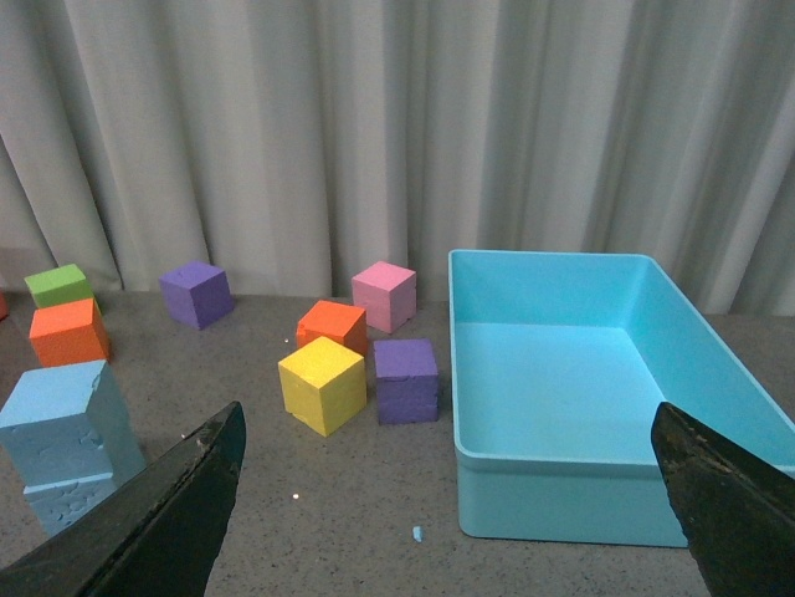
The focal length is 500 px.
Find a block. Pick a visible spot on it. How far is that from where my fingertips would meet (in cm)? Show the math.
Where the fingertips would meet: at (436, 415), depth ≈ 10.0 cm
Block: at (324, 386), depth ≈ 44.2 cm
Ahead = object depth - fingertip depth = 44.2 - 10.0 = 34.2 cm
Right of the fingertips ≈ -7.3 cm
Down from the fingertips ≈ 5.0 cm
Total distance = sqrt(ahead^2 + right^2 + down^2) = sqrt(34.2^2 + (-7.3)^2 + 5.0^2) = 35.3 cm
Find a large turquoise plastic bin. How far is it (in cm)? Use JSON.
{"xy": [573, 342], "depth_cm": 60.1}
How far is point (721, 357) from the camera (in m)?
0.422
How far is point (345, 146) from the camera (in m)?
0.633
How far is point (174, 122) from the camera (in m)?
0.605
